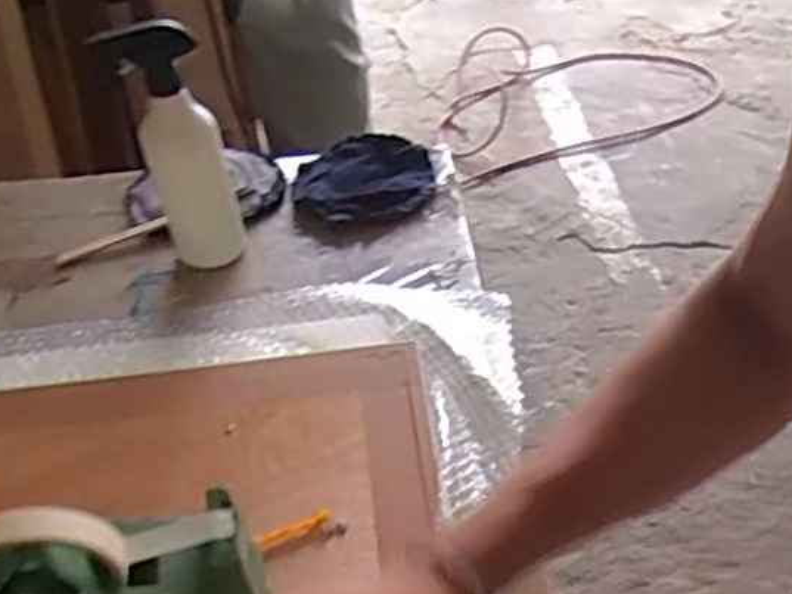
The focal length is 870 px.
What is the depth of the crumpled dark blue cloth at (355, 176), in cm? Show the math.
Opposite edges: (291, 192), (435, 171)
Real span ≈ 16.0 cm
Apparent span = √((435 - 291)² + (192 - 171)²) = 146 px
Distance = focal length · real span / apparent span = 870 · 16.0 / 146 = 95.3 cm
